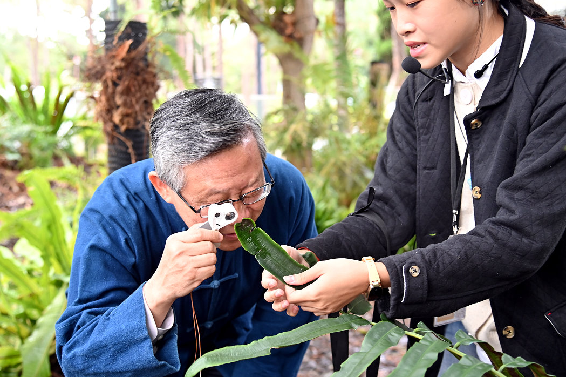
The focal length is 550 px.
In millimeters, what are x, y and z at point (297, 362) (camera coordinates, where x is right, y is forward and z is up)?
(53, 2055, -660)

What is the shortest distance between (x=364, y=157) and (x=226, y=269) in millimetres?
3574

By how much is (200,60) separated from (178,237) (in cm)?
2430

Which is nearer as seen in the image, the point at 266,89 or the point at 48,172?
the point at 48,172

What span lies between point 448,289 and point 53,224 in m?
2.52

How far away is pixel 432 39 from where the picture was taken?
121cm

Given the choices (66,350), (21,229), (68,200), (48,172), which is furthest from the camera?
(68,200)

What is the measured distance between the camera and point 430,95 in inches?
58.3

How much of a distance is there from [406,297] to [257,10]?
4886 millimetres

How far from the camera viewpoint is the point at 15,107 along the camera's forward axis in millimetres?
7894

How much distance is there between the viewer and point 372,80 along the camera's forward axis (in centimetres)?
693

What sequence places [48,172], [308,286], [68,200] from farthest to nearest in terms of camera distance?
[68,200] > [48,172] > [308,286]

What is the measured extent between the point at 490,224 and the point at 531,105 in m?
0.28

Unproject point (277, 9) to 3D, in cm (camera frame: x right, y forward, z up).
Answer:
(-6, 539, 175)

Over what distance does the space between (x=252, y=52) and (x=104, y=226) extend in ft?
118

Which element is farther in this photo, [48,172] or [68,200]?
[68,200]

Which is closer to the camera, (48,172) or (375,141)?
(48,172)

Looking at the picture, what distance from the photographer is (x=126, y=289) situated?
62.9 inches

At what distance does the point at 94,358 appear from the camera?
1.46 metres

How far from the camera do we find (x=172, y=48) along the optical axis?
10.9ft

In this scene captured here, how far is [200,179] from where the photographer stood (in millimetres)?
1445

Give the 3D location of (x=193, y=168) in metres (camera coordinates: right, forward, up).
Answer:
(-0.24, 1.44, 0.05)

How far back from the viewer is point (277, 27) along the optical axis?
5441mm
